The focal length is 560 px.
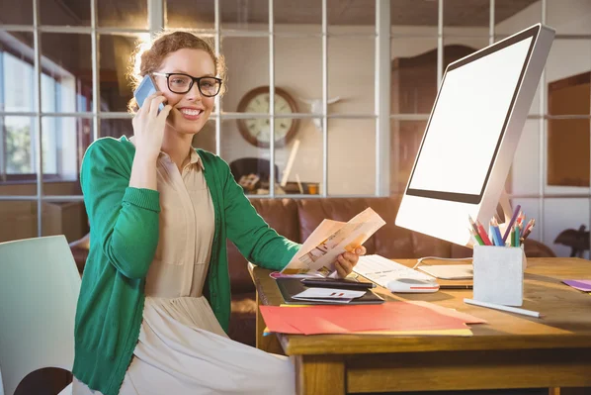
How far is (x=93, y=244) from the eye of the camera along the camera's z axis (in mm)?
1265

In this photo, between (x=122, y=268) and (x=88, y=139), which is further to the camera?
(x=88, y=139)

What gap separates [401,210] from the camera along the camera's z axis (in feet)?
5.50

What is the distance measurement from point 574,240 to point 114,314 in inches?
144

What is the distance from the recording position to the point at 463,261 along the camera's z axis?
172 cm

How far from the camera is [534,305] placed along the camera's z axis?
1056 mm

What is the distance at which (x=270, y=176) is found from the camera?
3.61m

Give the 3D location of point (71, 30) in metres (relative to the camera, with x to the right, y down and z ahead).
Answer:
(-1.32, -0.98, 3.29)

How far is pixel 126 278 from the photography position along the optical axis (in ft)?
4.00

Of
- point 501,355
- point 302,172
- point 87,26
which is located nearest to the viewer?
point 501,355

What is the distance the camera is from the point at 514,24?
4185mm

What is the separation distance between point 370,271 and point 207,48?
729 mm

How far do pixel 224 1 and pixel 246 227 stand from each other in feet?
8.64

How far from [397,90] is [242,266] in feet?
9.88

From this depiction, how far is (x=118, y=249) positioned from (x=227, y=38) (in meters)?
3.01

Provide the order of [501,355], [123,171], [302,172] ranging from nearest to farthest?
[501,355] < [123,171] < [302,172]

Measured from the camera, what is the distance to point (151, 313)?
123cm

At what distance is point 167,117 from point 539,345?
3.25ft

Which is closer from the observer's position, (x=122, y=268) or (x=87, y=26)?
(x=122, y=268)

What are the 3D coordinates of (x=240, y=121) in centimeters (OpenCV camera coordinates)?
(-37, -51, 372)

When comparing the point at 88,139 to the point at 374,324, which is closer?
the point at 374,324

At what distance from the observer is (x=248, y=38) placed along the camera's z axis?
3950 mm

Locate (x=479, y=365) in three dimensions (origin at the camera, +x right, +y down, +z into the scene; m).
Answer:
(0.28, 0.26, 0.86)
